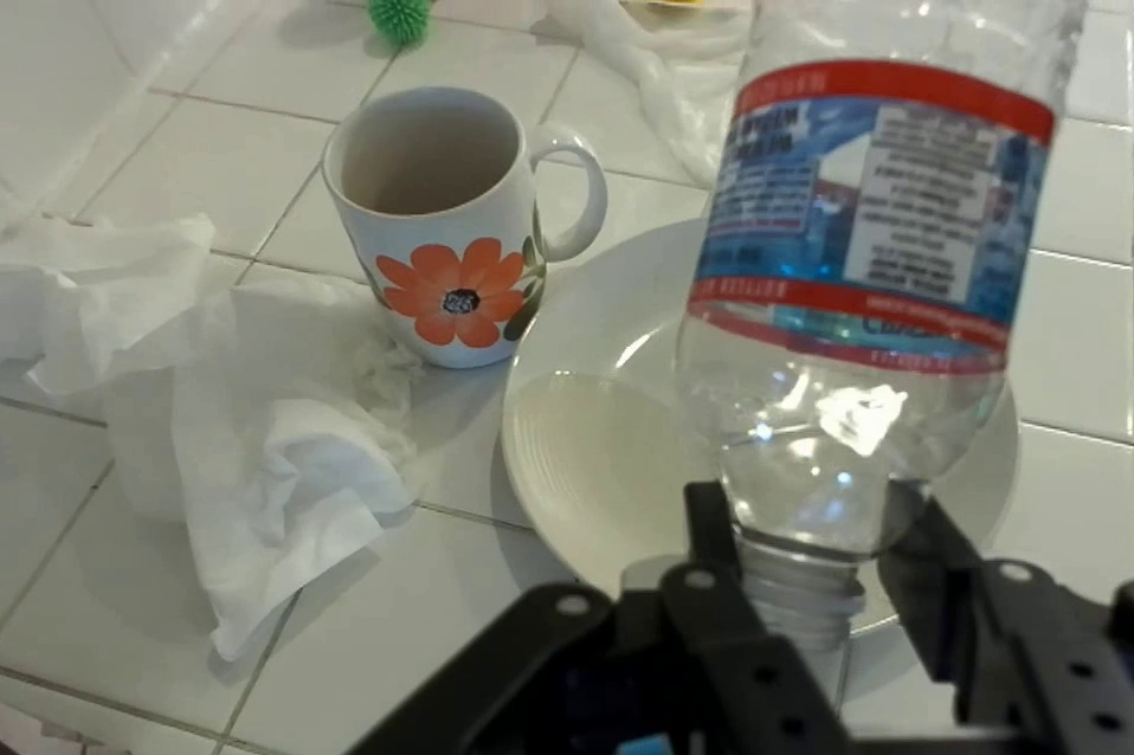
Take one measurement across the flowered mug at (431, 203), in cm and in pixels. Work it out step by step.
True size: about 10.6 cm
Endpoints: (333, 136), (545, 281)
Apparent size = sqrt((545 - 333)^2 + (281 - 136)^2) = 257 px
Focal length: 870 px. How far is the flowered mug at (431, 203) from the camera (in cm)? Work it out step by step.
Depth = focal length * true size / apparent size = 870 * 10.6 / 257 = 35.9 cm
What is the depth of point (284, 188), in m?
0.488
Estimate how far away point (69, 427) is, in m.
0.404
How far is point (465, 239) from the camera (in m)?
0.343
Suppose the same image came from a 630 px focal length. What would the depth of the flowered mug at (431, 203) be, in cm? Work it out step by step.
Depth = focal length * true size / apparent size = 630 * 10.6 / 257 = 26.0 cm
